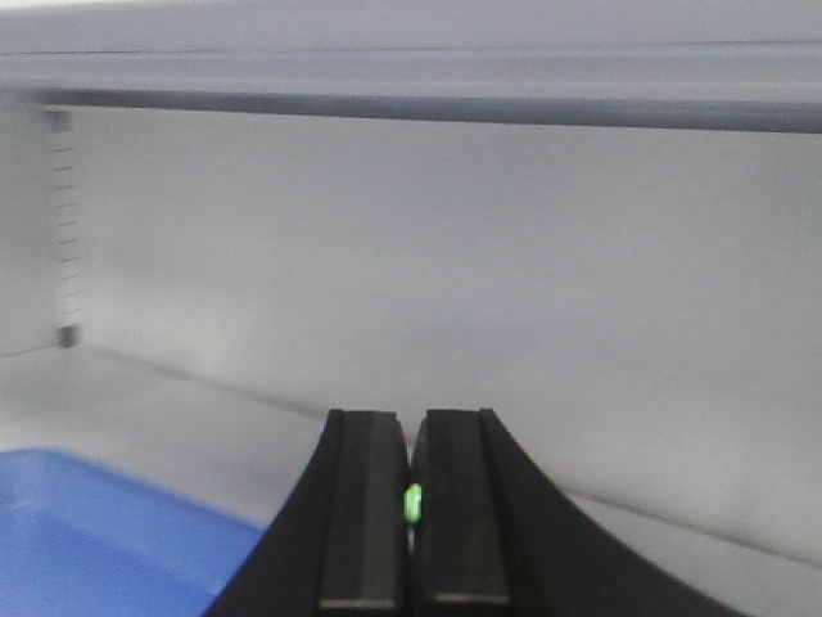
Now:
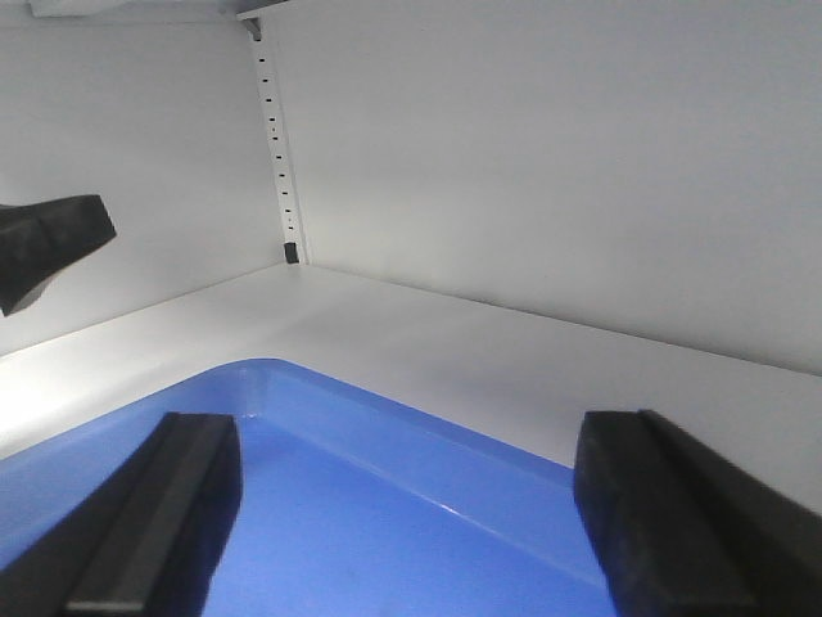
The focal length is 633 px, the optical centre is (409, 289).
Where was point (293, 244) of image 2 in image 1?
[70, 329]
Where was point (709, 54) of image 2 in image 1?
[442, 222]
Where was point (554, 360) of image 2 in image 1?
hidden
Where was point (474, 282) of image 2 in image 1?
[254, 378]
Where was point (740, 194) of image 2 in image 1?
[460, 325]
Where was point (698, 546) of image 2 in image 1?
on the gripper
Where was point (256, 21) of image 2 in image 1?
[56, 114]
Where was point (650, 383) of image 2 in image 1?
hidden
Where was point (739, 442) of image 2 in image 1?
hidden
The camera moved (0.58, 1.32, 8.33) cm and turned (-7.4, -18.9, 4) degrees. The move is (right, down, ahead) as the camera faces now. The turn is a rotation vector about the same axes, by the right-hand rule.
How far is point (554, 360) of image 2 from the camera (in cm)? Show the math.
Same point in image 1: hidden, so can't triangulate
Estimated depth ≈ 41.9 cm
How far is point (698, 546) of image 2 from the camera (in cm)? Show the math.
Same point in image 1: it moves with the camera, so can't triangulate
Estimated depth ≈ 7.5 cm
